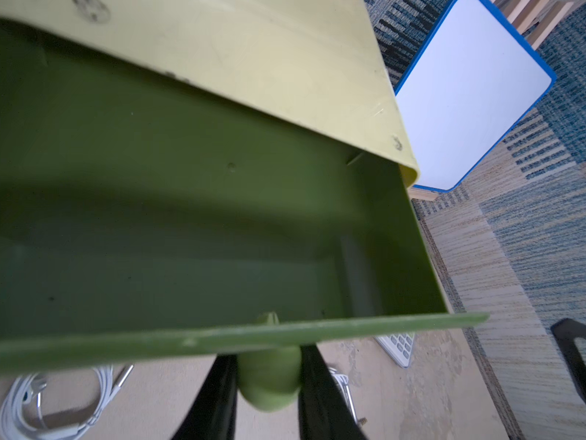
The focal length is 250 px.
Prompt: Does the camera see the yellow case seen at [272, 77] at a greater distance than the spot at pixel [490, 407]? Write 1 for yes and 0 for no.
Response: 0

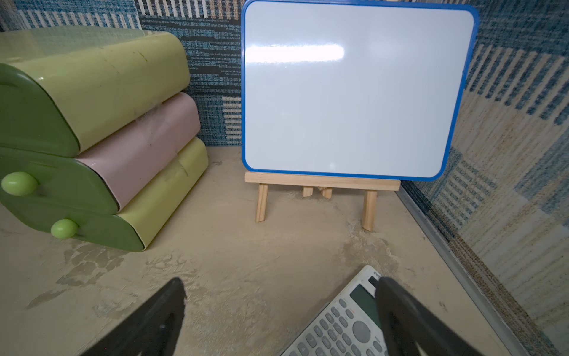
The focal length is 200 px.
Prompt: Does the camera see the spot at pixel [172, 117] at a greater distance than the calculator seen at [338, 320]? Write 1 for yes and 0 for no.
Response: 1

